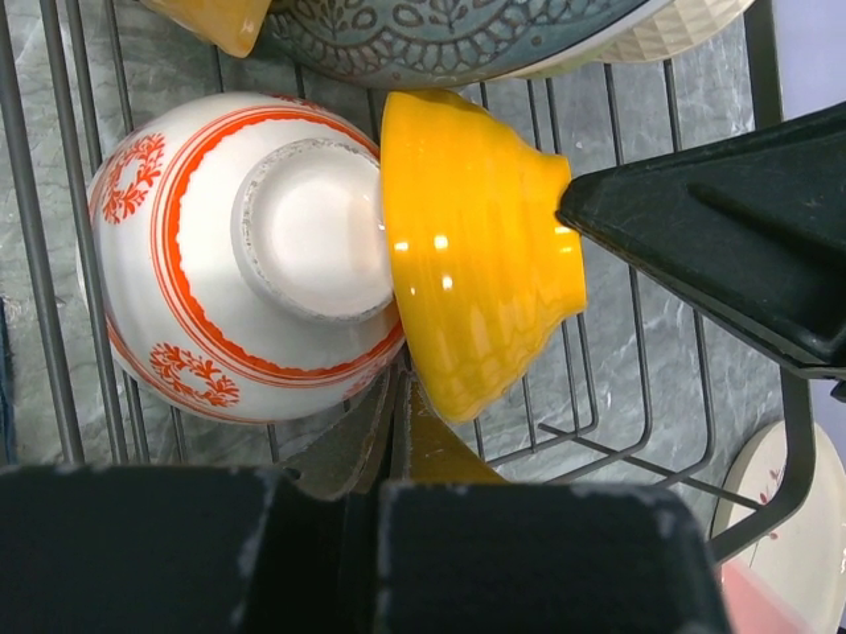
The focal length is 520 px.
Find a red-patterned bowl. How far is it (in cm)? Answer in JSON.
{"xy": [200, 264], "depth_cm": 12.5}
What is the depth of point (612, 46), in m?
0.21
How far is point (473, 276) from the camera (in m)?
0.14
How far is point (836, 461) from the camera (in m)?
0.44
